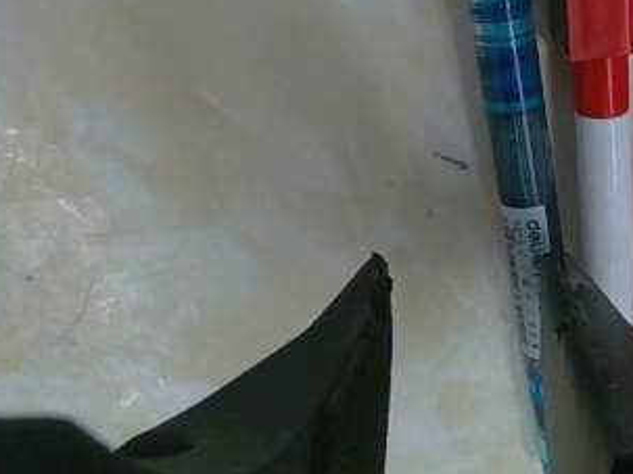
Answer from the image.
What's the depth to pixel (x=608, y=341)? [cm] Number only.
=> 10.3
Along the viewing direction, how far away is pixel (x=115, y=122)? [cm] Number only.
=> 15.1
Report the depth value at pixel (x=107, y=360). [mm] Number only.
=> 170
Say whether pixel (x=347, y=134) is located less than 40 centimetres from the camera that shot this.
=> yes
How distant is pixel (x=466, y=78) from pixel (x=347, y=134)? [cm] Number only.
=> 2.2
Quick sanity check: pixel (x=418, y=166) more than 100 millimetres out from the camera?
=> yes
